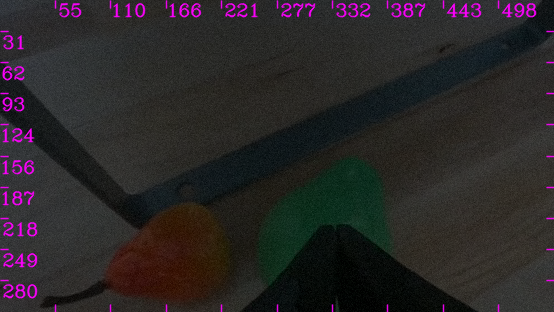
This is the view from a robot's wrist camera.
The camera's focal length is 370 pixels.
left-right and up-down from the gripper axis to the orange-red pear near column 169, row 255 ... Left: 2.0 inches and down: 0.1 inches
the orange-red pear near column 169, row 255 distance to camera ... 4.2 inches
